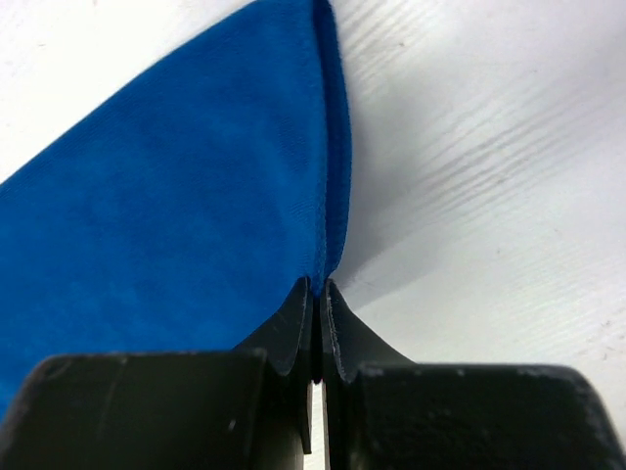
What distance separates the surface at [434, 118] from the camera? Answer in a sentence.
From the viewpoint of this photo, the surface at [434, 118] is 16.1 centimeters away.

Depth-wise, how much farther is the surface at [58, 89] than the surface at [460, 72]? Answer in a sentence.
The depth gap between the surface at [460, 72] and the farther surface at [58, 89] is 3.3 centimeters.

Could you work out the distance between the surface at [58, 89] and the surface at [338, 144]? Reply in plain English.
Straight-line distance, the surface at [58, 89] to the surface at [338, 144]: 14.1 centimeters.

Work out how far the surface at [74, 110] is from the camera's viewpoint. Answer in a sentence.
The z-distance from the camera to the surface at [74, 110] is 18.8 centimeters.

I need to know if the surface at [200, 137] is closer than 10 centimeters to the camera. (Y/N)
N.

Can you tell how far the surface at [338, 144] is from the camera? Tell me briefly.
The depth of the surface at [338, 144] is 16.7 centimeters.

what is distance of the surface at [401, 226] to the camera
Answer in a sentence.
Looking through the camera, the surface at [401, 226] is about 18.2 centimeters away.

